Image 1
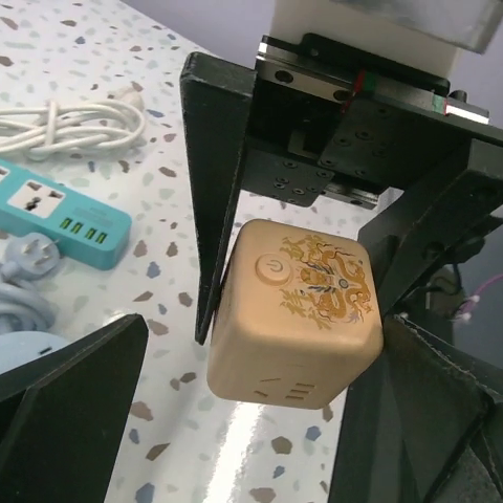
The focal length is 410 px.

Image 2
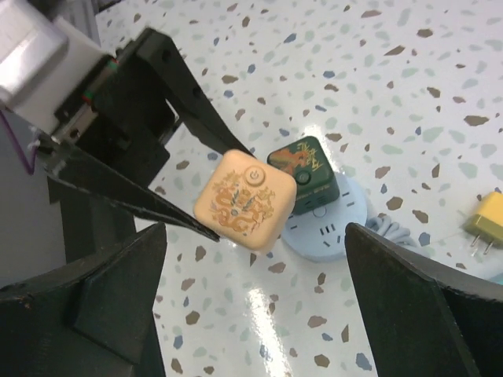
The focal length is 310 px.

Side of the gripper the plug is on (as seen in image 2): right
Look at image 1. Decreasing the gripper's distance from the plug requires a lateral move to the left.
